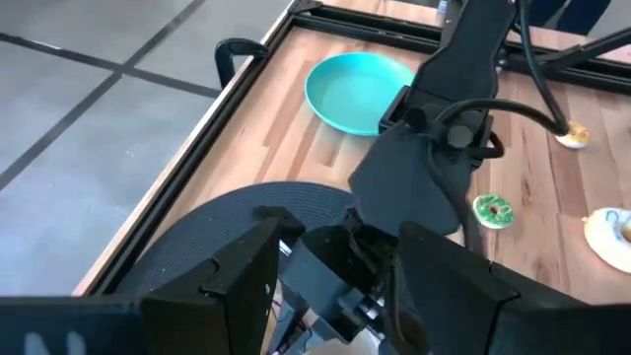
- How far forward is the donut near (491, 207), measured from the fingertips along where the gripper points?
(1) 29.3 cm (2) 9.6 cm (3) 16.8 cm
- (1) 29.3 cm
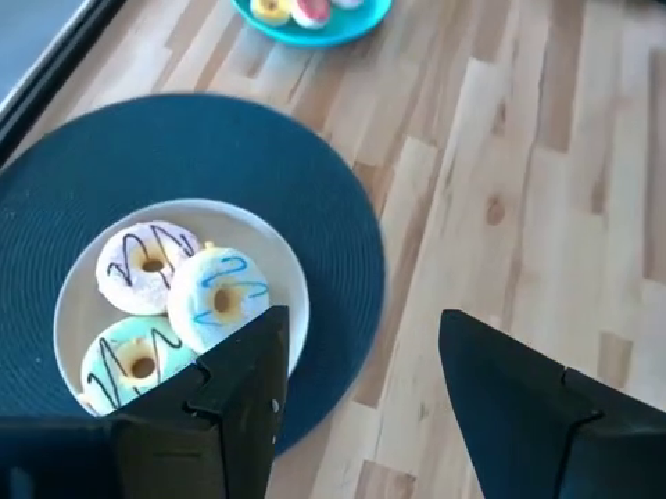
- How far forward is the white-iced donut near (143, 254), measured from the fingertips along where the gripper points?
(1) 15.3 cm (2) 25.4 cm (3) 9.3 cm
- (2) 25.4 cm
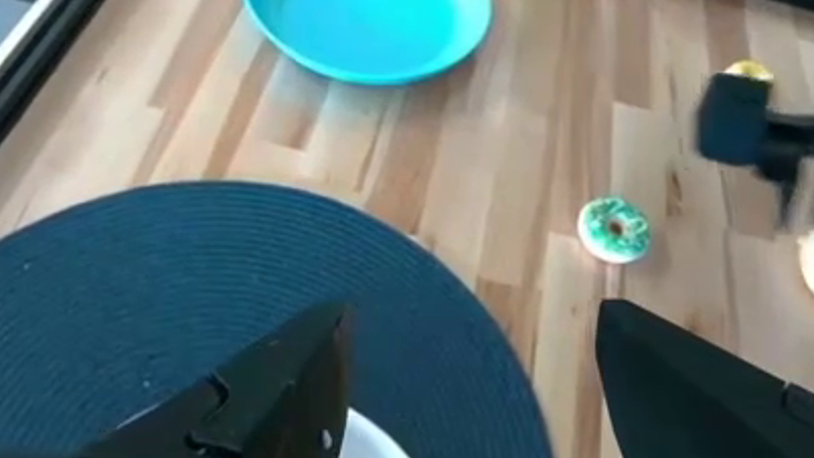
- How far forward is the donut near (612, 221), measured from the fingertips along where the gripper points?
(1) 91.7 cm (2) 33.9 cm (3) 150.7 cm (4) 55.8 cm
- (2) 33.9 cm
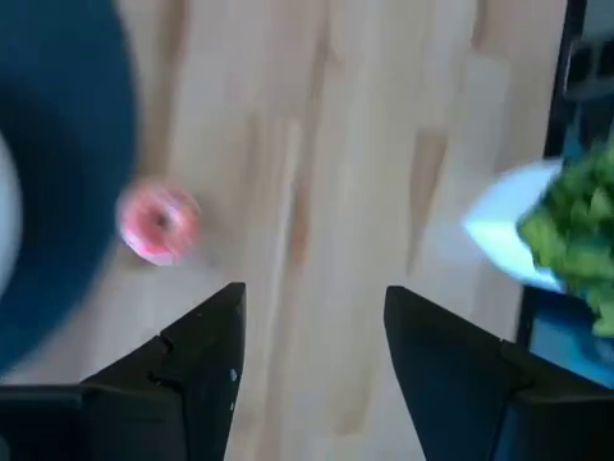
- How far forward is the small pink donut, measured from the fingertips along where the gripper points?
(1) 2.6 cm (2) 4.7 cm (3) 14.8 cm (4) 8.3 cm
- (3) 14.8 cm
